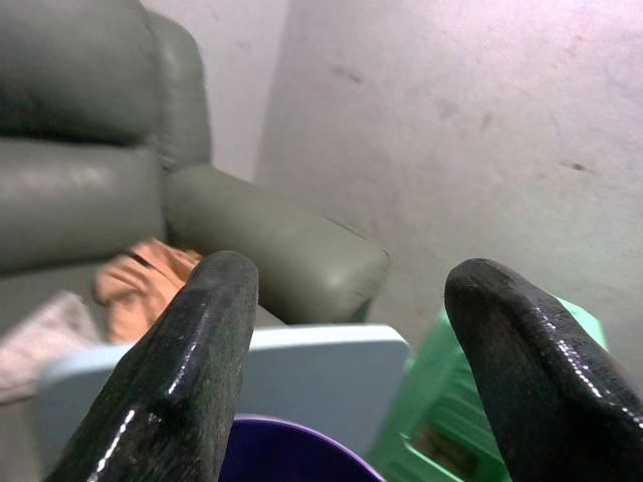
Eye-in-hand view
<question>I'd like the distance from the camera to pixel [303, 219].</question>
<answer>about 88.4 cm</answer>
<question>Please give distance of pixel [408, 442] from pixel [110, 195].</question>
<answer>about 77.3 cm</answer>
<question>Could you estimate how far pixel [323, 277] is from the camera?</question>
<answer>about 79.8 cm</answer>
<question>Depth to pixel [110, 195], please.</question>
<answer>about 83.9 cm</answer>
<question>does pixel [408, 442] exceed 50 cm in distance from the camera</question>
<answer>yes</answer>
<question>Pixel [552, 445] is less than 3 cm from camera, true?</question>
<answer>no</answer>
